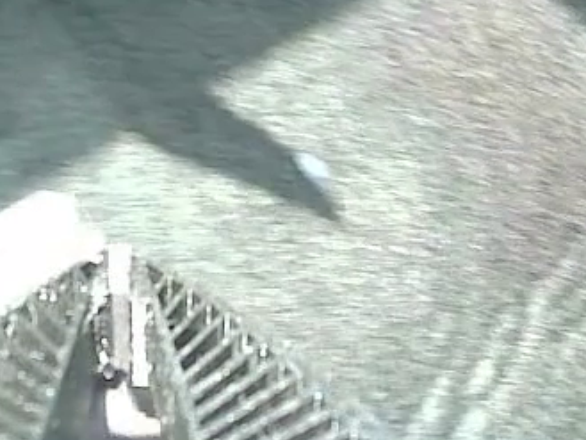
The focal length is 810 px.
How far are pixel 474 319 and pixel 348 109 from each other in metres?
0.058

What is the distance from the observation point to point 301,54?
20.6cm

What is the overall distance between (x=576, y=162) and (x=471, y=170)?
0.098ft

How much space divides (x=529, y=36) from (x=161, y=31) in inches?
4.08

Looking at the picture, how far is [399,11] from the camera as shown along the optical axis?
22.1cm

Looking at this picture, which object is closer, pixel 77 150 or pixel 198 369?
pixel 198 369

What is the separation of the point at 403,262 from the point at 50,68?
9.4 centimetres

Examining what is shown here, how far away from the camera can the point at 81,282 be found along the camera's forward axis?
0.400 ft

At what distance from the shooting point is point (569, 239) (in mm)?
209

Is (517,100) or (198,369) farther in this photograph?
(517,100)

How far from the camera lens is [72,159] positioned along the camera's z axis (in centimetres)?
17.7

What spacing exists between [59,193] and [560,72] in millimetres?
140

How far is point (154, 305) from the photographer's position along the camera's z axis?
0.119m

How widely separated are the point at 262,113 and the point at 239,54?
0.056ft

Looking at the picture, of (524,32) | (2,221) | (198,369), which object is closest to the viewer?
(198,369)

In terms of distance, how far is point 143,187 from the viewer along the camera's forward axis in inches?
7.08

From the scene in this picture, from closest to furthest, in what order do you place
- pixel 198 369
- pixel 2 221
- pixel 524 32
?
pixel 198 369
pixel 2 221
pixel 524 32

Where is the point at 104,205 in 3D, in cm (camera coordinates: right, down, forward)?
(-4.1, -0.3, 17.5)

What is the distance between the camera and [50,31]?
0.187 meters

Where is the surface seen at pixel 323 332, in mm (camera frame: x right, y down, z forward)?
(6, 24, 180)

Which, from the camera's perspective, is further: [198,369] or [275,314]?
[275,314]

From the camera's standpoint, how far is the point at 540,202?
0.211 m

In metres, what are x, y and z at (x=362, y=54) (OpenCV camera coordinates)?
(0.018, -0.043, 0.212)
